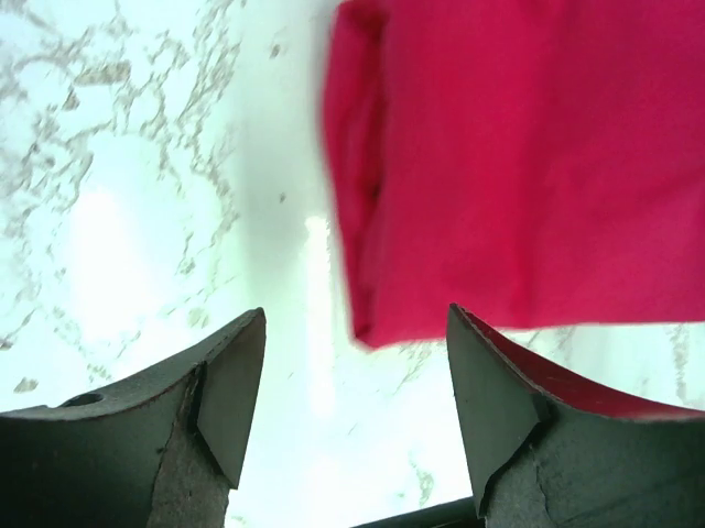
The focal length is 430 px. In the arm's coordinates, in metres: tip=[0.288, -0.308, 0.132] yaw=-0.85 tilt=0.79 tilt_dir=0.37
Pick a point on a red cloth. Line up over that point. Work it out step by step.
Red cloth: pixel (514, 143)
Where the gripper would land: (291, 269)
Offset right in the image: about 0.130 m
Offset up in the image: about 0.075 m
Image right, in the arm's axes = (cos(yaw), sin(yaw)) = (cos(-0.85), sin(-0.85)) = (0.660, -0.751)
Image up, in the arm's axes = (-sin(yaw), cos(yaw)) = (0.751, 0.660)
Move = offset right * image right + offset up * image up = 0.130 * (0.660, -0.751) + 0.075 * (0.751, 0.660) = (0.142, -0.048) m
New position = tip + move = (0.288, -0.308) + (0.142, -0.048) = (0.430, -0.356) m
Length of the move = sqrt(0.142^2 + (-0.048)^2) = 0.150 m
Lined up before moving (within 0.02 m)? 0.150 >= 0.02, so no
